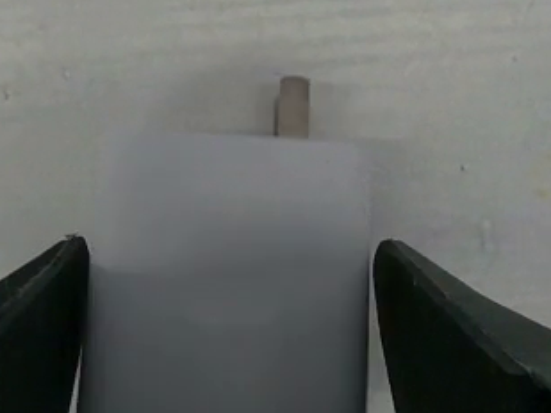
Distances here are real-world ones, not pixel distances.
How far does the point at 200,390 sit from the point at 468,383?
0.056m

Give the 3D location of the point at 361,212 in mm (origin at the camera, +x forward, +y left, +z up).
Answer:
(136, -16, -1)

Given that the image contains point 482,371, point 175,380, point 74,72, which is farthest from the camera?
point 74,72

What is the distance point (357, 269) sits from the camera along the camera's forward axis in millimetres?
136

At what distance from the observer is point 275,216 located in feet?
0.440

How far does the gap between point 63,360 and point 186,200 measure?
0.037m

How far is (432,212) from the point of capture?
0.169 meters

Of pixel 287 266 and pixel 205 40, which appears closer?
pixel 287 266

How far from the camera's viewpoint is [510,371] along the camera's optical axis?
83 millimetres

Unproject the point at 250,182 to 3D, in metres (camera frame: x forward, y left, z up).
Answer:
(0.134, 0.005, 0.005)

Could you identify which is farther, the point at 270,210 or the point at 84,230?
the point at 84,230

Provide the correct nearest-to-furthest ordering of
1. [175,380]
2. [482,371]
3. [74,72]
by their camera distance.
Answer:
[482,371], [175,380], [74,72]

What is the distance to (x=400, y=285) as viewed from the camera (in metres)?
0.130

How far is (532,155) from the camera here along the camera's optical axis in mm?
168

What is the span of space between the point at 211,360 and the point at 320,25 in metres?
0.079

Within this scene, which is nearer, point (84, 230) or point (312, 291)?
point (312, 291)

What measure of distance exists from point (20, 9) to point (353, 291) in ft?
0.321

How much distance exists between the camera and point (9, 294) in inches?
4.28

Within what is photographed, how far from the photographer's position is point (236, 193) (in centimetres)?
13.3

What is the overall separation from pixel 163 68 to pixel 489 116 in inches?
3.04

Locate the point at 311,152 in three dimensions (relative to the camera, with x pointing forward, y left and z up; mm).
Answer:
(135, -7, 11)

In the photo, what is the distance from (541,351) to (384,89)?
8.7 centimetres

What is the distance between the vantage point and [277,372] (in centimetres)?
13.3
